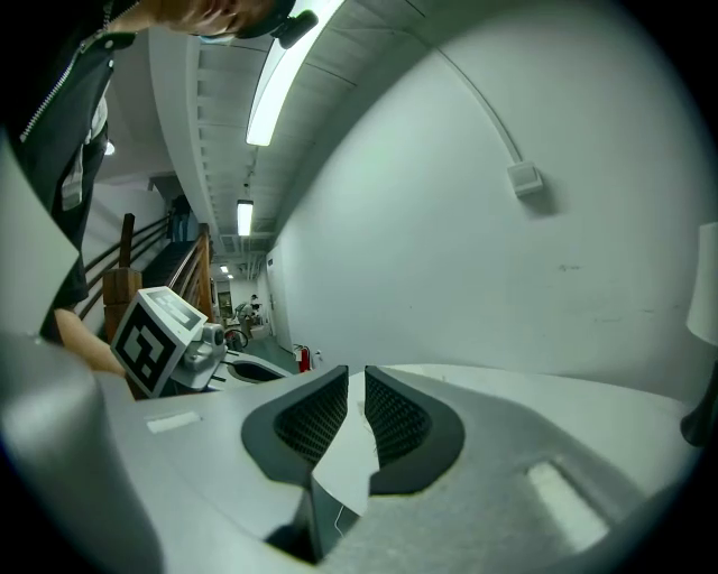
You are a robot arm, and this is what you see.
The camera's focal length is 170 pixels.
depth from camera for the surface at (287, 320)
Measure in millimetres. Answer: 2710 millimetres
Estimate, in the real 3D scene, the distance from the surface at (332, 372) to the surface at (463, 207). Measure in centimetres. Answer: 64.6 centimetres
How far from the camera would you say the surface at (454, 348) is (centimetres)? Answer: 57.2 centimetres
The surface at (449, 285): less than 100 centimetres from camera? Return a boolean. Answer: true
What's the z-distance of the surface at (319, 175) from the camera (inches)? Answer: 53.6 inches
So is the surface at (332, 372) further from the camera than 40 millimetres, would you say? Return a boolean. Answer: true
